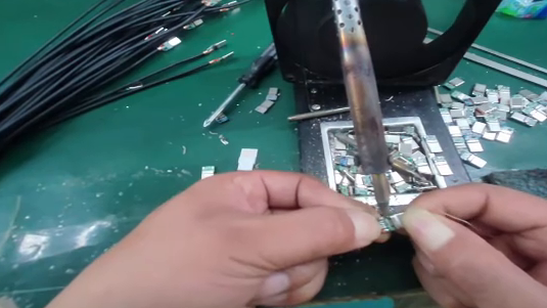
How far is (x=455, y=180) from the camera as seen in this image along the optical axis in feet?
0.651

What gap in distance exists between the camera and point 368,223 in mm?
144

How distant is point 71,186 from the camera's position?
0.251 metres

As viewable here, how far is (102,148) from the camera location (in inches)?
10.26

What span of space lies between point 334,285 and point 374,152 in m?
0.117

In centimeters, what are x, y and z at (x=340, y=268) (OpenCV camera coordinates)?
(3.9, 8.4, 20.0)

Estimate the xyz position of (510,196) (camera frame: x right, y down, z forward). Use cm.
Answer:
(10.2, 2.3, 13.9)

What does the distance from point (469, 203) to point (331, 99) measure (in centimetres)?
13.1

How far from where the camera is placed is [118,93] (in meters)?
0.282

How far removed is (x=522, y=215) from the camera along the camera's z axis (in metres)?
0.135

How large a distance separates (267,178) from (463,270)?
0.093 meters

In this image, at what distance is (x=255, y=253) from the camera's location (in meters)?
0.122

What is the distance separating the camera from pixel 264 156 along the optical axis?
9.30 inches

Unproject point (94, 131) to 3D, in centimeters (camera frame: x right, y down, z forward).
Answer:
(-14.6, -2.7, 27.0)

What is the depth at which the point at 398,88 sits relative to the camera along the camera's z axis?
235 millimetres
